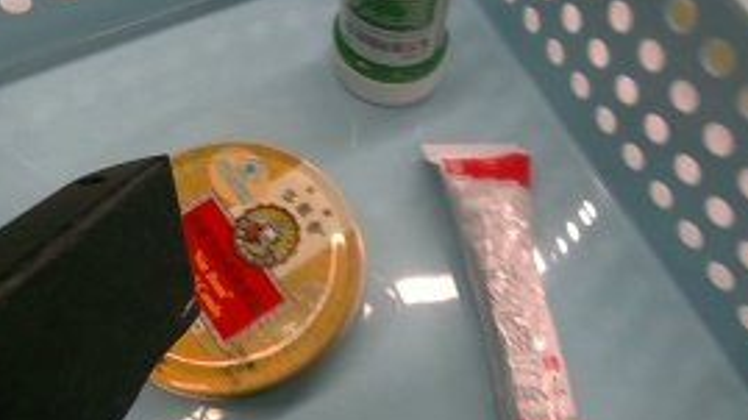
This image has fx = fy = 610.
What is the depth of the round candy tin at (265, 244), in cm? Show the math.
Actual span ≈ 6.6 cm
Opposite edges: (251, 390), (275, 149)
Apparent span = √((275 - 251)² + (390 - 149)²) = 242 px
Distance from the camera = focal length × actual span / apparent span = 610 × 6.6 / 242 = 16.6 cm
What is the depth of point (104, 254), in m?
0.067
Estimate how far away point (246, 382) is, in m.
0.148
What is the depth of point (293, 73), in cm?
21.0
